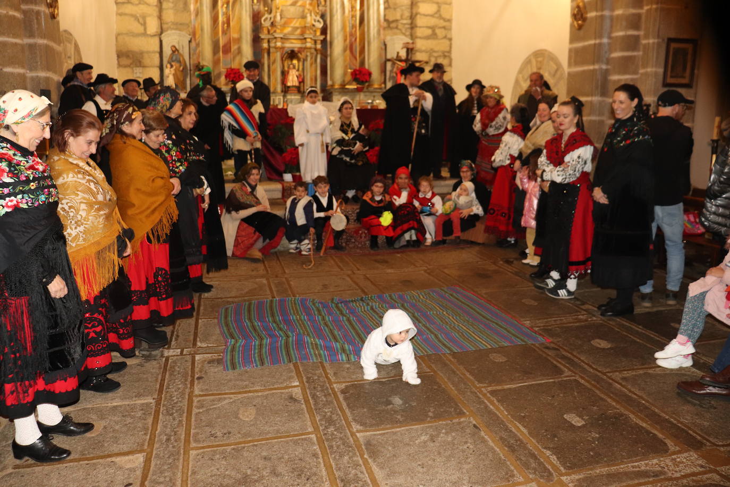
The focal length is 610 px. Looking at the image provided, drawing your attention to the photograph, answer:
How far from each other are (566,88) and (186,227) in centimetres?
660

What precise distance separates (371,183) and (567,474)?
17.0 feet

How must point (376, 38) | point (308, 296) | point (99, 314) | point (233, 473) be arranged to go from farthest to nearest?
point (376, 38)
point (308, 296)
point (99, 314)
point (233, 473)

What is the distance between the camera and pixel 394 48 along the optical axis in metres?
12.7

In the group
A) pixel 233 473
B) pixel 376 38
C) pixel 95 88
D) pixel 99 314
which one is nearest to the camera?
pixel 233 473

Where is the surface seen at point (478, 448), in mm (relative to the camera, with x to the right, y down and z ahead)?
(554, 995, 2971)

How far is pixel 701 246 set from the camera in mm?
7113

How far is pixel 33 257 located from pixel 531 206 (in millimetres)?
4772

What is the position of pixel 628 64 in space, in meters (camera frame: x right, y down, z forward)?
(3.31, -2.25, 7.70)

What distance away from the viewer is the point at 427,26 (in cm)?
1272

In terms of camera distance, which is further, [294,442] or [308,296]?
[308,296]

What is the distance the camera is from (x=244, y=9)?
473 inches

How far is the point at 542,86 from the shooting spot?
8320 mm

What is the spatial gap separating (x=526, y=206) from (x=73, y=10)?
253 inches

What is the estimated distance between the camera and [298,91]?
12.5 metres

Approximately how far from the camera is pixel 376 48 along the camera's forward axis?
1241cm

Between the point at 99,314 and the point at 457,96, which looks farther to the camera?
the point at 457,96

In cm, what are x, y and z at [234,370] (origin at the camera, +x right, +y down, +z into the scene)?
(-83, 80, 386)

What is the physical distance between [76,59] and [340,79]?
5443mm

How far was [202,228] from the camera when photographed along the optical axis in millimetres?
5230

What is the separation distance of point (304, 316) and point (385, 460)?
2.07 meters

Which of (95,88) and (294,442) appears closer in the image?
(294,442)

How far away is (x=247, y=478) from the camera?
8.92 feet
